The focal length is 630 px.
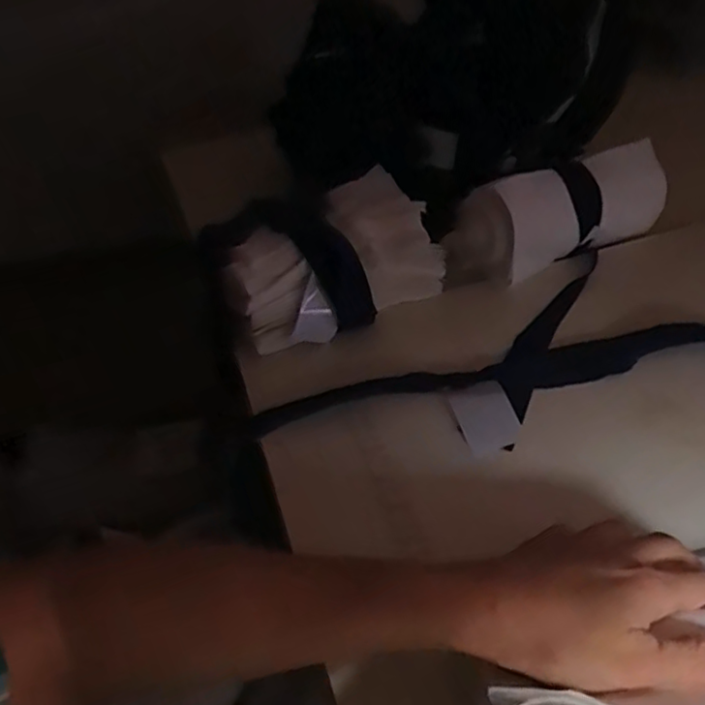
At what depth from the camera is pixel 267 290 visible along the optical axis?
1.640 feet

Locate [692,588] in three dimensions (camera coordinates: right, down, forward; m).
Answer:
(0.166, 0.115, 0.306)

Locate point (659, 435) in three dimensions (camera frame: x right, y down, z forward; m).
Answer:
(0.223, 0.060, 0.455)

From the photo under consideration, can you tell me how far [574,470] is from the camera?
0.44m

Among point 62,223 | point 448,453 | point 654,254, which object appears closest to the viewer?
point 448,453

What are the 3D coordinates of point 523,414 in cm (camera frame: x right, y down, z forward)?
(12.9, 4.7, 47.2)

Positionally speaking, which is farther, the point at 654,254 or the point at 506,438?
the point at 654,254

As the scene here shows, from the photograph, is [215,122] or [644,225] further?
[215,122]

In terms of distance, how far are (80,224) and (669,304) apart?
724 millimetres

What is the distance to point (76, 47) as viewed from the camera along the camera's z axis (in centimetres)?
32.7

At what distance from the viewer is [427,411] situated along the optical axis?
47.8cm

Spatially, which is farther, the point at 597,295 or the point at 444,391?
the point at 597,295

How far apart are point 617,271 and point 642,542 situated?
319mm

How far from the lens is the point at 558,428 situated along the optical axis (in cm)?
46.3

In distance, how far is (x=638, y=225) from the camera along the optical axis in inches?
24.55

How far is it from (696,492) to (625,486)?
47 millimetres

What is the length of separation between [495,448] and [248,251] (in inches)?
10.01

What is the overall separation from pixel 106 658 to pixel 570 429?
336mm

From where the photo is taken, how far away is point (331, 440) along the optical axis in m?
0.47

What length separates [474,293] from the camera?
1.923ft

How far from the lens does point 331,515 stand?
43.1 centimetres

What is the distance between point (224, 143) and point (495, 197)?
1.321 ft

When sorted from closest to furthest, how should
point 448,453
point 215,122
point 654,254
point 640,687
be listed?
point 640,687 < point 448,453 < point 654,254 < point 215,122
